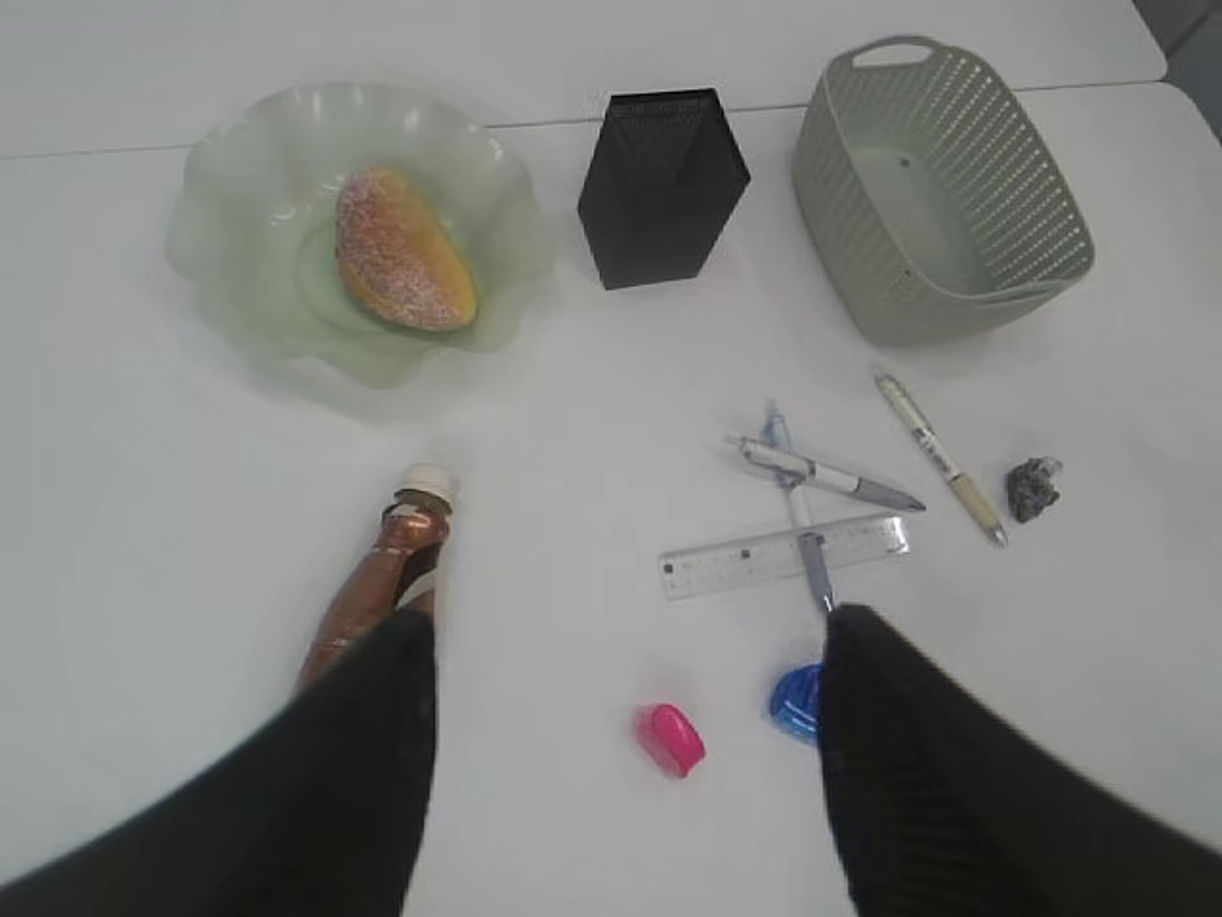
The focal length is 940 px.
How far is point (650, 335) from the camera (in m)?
0.640
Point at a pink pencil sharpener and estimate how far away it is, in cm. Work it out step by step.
Pixel: (669, 734)
Opposite edges: (645, 709), (694, 766)
Size in pixels = √((694 − 645)² + (766 − 709)²) = 75 px
Physical size ≈ 3.8 cm
Distance from the camera = focal length × physical size / size in pixels = 940 × 3.8 / 75 = 47.6 cm
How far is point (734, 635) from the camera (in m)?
0.563
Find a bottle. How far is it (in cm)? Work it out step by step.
Pixel: (392, 577)
Opposite edges: (356, 571), (432, 615)
Size in pixels = √((432 − 356)² + (615 − 571)²) = 88 px
Physical size ≈ 4.5 cm
Distance from the camera = focal length × physical size / size in pixels = 940 × 4.5 / 88 = 48.1 cm
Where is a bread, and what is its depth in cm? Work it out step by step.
Pixel: (401, 266)
Opposite edges: (347, 180), (437, 329)
Size in pixels = √((437 − 347)² + (329 − 180)²) = 174 px
Physical size ≈ 10.5 cm
Distance from the camera = focal length × physical size / size in pixels = 940 × 10.5 / 174 = 56.7 cm
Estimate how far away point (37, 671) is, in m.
0.473
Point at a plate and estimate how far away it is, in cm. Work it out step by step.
Pixel: (252, 224)
Opposite edges: (181, 191), (546, 272)
Size in pixels = √((546 − 181)² + (272 − 191)²) = 374 px
Physical size ≈ 21.4 cm
Distance from the camera = focal length × physical size / size in pixels = 940 × 21.4 / 374 = 53.8 cm
